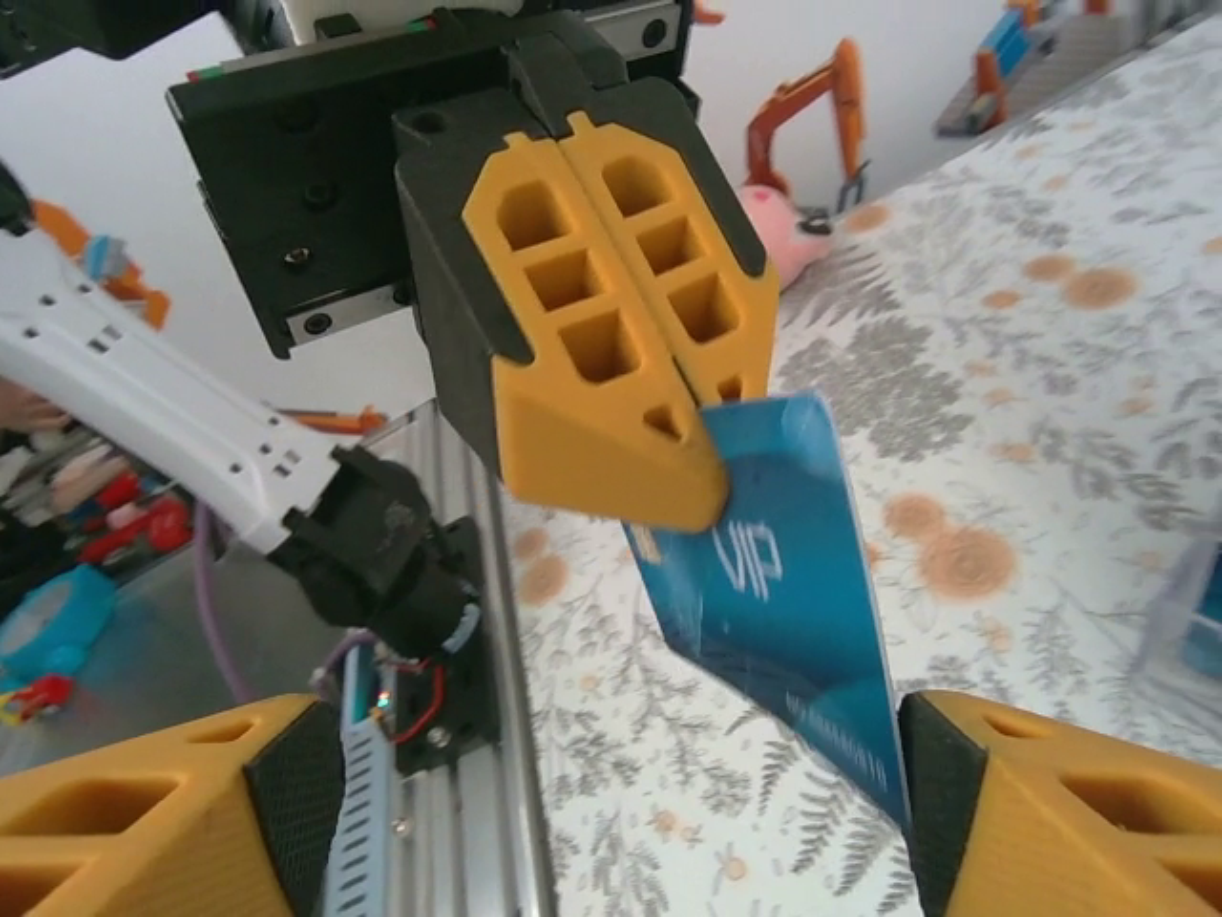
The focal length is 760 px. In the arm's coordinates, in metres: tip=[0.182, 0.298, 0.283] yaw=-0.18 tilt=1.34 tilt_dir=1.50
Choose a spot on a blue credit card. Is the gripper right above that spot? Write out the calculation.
Blue credit card: pixel (760, 597)
Going straight down, the gripper lands: below the image
Gap right in the image ≈ 0.019 m
Gap up in the image ≈ 0.026 m
Image right, in the arm's axes = (cos(yaw), sin(yaw)) = (cos(-0.18), sin(-0.18)) = (0.984, -0.179)
Image up, in the arm's axes = (-sin(yaw), cos(yaw)) = (0.179, 0.984)
Move = gap right · image right + gap up · image up = 0.019 · (0.984, -0.179) + 0.026 · (0.179, 0.984) = (0.023, 0.022) m
Target = tip + move = (0.182, 0.298) + (0.023, 0.022) = (0.205, 0.320) m
Distance to move = √(0.023² + 0.022²) = 0.032 m
Lined up (within 0.02 m)? 0.032 ≥ 0.02, so no
